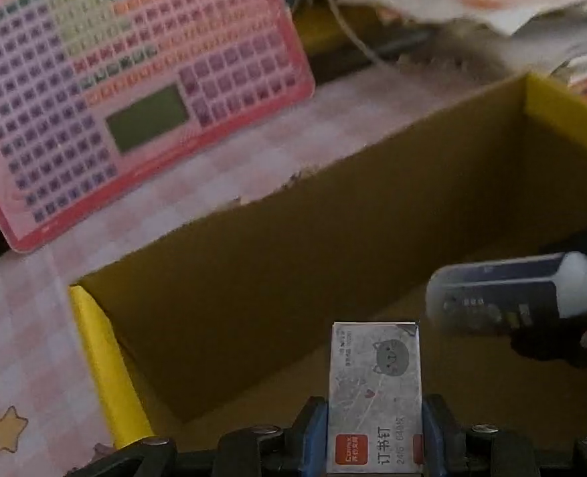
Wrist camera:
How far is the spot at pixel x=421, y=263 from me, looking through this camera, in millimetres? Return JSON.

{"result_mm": 268}

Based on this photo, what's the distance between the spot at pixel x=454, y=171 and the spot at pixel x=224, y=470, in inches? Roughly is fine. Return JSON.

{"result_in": 8}

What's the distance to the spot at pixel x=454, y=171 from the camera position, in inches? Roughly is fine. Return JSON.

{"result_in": 9}

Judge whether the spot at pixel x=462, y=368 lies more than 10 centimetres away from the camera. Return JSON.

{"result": true}

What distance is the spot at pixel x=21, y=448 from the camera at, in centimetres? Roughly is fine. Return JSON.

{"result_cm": 26}

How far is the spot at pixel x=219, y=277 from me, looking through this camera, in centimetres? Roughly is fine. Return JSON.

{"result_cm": 21}

